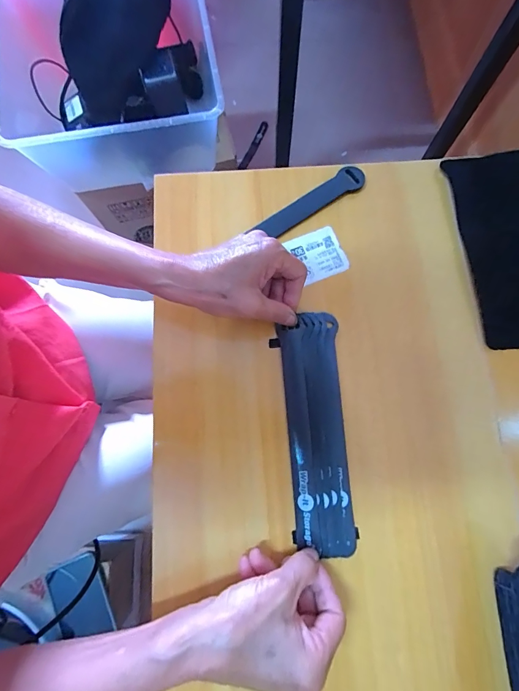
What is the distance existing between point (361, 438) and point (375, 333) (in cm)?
9.2

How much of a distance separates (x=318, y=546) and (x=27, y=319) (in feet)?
1.123

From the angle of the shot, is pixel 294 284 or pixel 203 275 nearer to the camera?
pixel 203 275

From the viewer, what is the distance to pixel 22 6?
1.937 feet

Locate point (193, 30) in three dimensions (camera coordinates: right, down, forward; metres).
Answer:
(-0.110, -0.531, 0.597)

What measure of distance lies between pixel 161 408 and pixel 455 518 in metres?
0.255

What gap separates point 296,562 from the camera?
0.873ft

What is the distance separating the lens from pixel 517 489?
0.302 meters

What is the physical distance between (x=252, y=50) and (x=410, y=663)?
151.1cm

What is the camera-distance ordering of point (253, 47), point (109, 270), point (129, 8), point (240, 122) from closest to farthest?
point (109, 270) < point (129, 8) < point (240, 122) < point (253, 47)

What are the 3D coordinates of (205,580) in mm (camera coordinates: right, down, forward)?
(-42, 183, 297)

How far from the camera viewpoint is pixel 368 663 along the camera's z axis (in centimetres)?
28.3

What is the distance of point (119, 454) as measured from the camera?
15.20 inches

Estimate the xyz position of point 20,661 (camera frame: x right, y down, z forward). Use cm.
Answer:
(-15.7, 20.7, 25.4)

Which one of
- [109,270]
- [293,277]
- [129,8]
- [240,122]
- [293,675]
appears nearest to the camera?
[293,675]

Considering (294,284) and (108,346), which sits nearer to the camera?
(294,284)

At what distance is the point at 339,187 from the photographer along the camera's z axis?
358 millimetres

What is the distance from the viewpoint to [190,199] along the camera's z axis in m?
0.364

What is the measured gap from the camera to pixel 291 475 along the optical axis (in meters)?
0.310

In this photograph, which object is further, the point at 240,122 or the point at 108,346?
the point at 240,122

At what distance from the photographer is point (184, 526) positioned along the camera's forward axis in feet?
1.008

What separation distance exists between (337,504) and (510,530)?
140 millimetres
